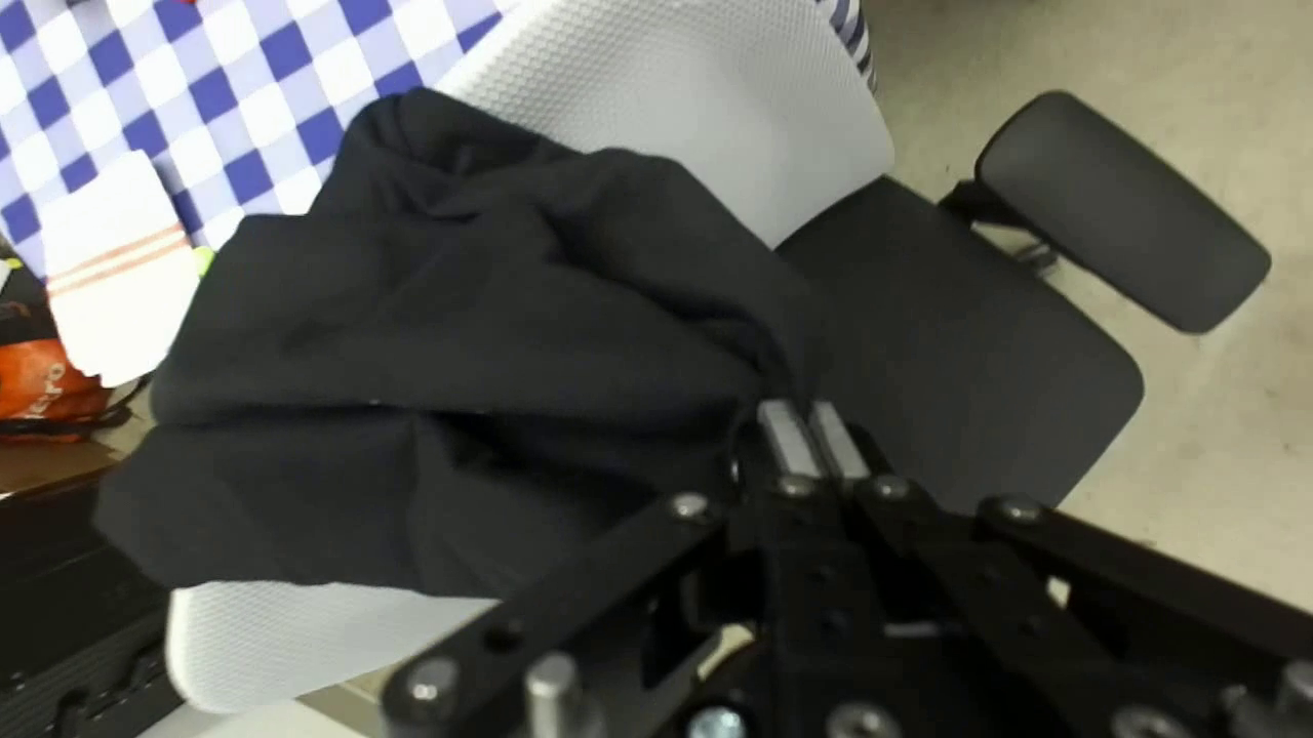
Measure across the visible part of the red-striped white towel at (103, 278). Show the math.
Actual span ≈ 14.8 cm
Edge pixels: (50, 304), (188, 239)
Span in the image = √((188 - 50)² + (304 - 239)²) = 153 px
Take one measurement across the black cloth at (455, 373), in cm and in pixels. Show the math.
Actual span ≈ 18.5 cm
Edge pixels: (232, 579), (680, 167)
Span in the image = √((680 - 232)² + (579 - 167)²) = 609 px
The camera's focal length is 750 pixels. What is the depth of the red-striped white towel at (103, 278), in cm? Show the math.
Depth = focal length × actual span / span in the image = 750 × 14.8 / 153 = 72.5 cm
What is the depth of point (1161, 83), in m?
1.172
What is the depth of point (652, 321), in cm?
19.6
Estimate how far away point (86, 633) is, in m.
1.103
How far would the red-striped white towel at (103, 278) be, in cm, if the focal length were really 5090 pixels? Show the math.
Depth = focal length × actual span / span in the image = 5090 × 14.8 / 153 = 492.4 cm
